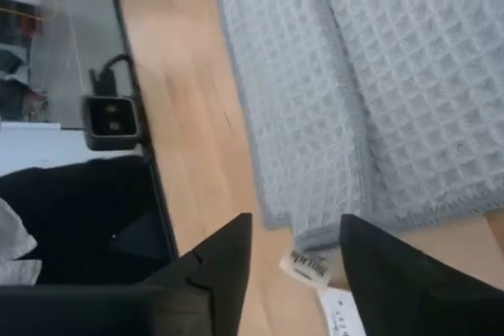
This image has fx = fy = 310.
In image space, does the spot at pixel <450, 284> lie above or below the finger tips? Below
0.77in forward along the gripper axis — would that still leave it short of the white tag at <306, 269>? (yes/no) Yes
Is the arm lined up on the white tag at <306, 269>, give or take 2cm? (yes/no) No
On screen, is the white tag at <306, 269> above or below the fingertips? Below
